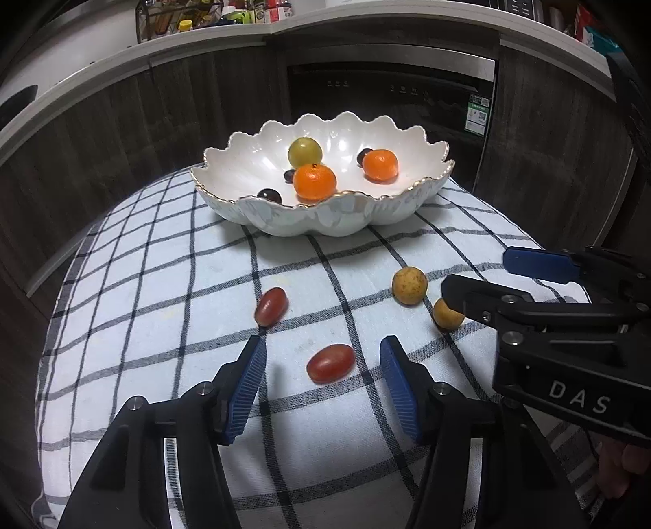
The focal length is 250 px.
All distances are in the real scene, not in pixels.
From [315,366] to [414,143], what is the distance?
298mm

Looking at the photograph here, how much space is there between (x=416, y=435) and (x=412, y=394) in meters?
0.01

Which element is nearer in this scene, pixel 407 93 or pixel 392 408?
pixel 392 408

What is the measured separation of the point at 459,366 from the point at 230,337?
157 mm

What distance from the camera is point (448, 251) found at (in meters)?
0.21

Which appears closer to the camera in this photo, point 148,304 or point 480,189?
point 148,304

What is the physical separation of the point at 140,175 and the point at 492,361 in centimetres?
76.8

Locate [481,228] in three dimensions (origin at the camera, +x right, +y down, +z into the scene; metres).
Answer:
(0.172, -0.053, 0.225)

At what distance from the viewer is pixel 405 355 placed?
3.89 inches

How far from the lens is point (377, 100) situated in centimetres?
48.9

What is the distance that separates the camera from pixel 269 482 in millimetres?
98

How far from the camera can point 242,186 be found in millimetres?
293

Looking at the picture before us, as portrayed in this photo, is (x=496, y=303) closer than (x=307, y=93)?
Yes

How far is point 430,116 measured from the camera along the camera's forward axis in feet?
1.41

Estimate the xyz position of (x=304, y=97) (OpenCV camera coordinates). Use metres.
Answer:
(-0.050, -0.549, 0.619)

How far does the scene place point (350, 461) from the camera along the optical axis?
10.6 cm

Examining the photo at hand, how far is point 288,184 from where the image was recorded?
0.996 ft

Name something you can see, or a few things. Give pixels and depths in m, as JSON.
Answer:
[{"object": "tomato", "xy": [330, 362], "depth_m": 0.134}]
